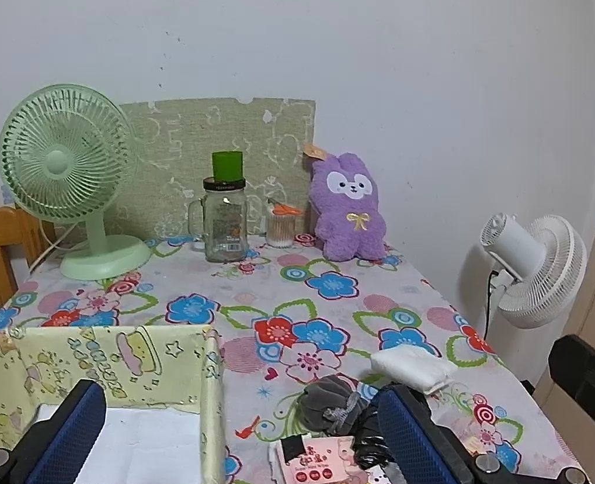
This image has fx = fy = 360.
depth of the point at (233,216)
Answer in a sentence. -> The estimated depth of the point at (233,216) from the camera is 596 millimeters.
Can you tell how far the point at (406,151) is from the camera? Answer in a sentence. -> In camera coordinates, the point at (406,151) has a depth of 771 millimeters.
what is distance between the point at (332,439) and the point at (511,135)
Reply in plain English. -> Straight-line distance, the point at (332,439) to the point at (511,135): 899 millimeters.
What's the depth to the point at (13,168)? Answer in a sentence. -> The picture puts the point at (13,168) at a depth of 401 millimeters.
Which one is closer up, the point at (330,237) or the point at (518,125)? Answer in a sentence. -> Checking the point at (330,237) against the point at (518,125), the one with less depth is the point at (330,237).
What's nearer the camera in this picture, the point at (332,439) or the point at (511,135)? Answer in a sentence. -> Of the point at (332,439) and the point at (511,135), the lower depth value goes to the point at (332,439).
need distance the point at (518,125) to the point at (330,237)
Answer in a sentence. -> The real-world distance between the point at (518,125) and the point at (330,237) is approximately 648 millimeters.
